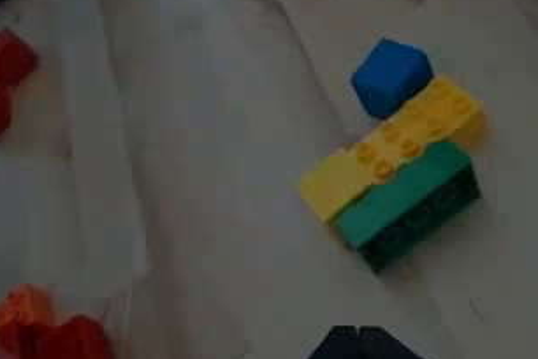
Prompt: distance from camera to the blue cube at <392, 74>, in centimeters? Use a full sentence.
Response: Looking through the camera, the blue cube at <392, 74> is about 28.8 centimeters away.

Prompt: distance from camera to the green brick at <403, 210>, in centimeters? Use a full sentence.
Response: Looking through the camera, the green brick at <403, 210> is about 25.0 centimeters away.

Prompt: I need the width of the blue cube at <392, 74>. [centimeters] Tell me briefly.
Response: The blue cube at <392, 74> is roughly 3.7 centimeters across.

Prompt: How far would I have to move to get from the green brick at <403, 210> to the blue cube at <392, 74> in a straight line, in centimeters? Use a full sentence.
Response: The estimated distance from the blue cube at <392, 74> to the green brick at <403, 210> is 8.1 centimeters.

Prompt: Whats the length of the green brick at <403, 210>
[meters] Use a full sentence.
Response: The longest side of the green brick at <403, 210> is approximately 0.063 meters.

